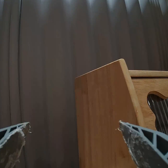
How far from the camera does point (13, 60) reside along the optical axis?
904mm

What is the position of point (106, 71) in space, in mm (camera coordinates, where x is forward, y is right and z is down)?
(281, 49, -27)

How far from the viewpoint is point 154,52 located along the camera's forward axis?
139.9cm

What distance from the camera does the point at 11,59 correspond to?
35.45 inches

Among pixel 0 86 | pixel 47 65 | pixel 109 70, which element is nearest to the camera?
pixel 109 70

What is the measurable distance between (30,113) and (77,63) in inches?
22.13

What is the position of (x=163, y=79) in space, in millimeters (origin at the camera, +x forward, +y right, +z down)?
(279, 178, -12)

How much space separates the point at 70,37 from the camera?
1.119m

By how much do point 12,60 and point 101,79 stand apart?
848 mm

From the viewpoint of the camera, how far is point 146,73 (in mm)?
264

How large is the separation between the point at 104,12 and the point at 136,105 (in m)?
1.306

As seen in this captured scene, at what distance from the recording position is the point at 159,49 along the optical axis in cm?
143.0

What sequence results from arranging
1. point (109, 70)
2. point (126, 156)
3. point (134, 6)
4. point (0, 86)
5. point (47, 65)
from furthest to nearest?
point (134, 6), point (47, 65), point (0, 86), point (109, 70), point (126, 156)

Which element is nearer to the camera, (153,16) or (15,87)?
(15,87)

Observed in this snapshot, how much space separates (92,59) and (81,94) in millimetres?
782

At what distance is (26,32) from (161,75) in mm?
1029

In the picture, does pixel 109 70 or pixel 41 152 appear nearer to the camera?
pixel 109 70

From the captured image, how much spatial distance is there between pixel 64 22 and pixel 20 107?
80.8cm

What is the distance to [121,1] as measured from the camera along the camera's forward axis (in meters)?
1.367

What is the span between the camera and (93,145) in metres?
0.344

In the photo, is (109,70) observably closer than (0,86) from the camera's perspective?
Yes

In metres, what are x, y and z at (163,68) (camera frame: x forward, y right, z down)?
(1.416, 0.908, -0.182)

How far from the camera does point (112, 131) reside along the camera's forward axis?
0.255 metres
